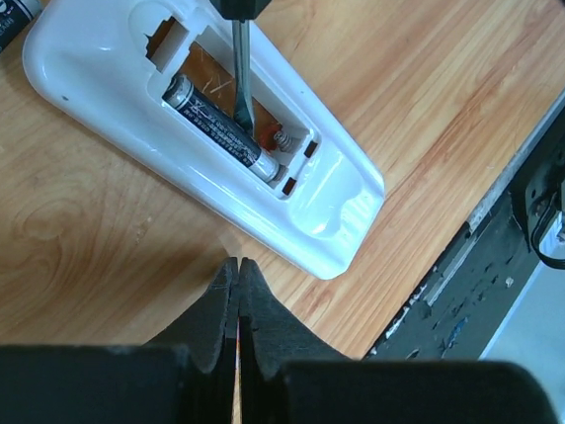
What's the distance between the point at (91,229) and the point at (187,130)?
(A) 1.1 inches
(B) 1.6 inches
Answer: (B)
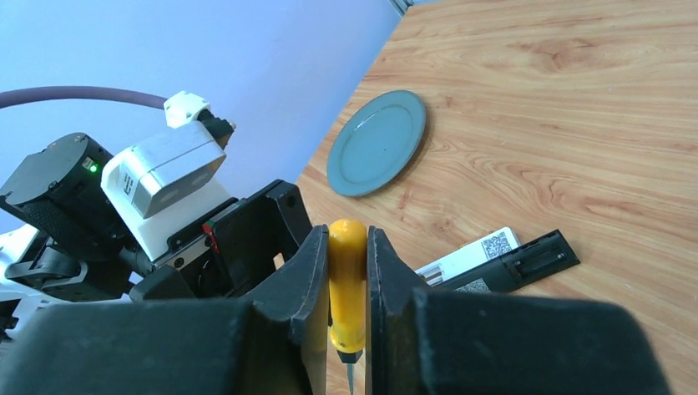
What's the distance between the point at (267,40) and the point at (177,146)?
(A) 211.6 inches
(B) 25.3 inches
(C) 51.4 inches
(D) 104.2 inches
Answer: (B)
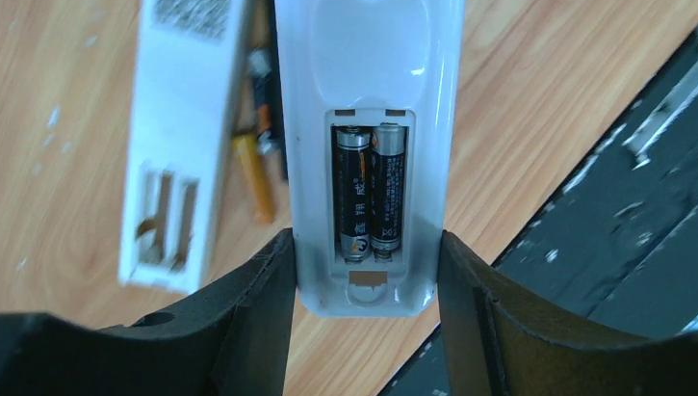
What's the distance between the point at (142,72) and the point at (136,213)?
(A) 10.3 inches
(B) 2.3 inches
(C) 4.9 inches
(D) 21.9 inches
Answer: (B)
